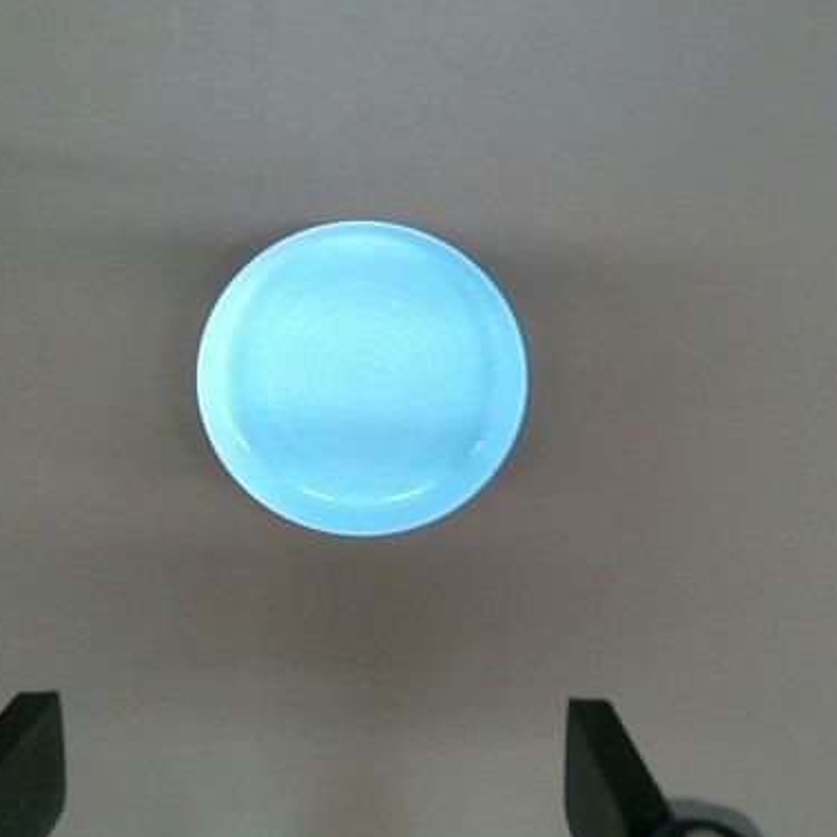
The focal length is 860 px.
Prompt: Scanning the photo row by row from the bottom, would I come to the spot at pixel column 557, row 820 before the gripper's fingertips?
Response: Yes

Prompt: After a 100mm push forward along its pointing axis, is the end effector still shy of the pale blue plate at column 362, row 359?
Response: Yes

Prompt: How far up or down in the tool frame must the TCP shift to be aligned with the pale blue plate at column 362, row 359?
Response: Up 49mm

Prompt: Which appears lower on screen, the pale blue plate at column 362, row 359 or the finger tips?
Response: The finger tips

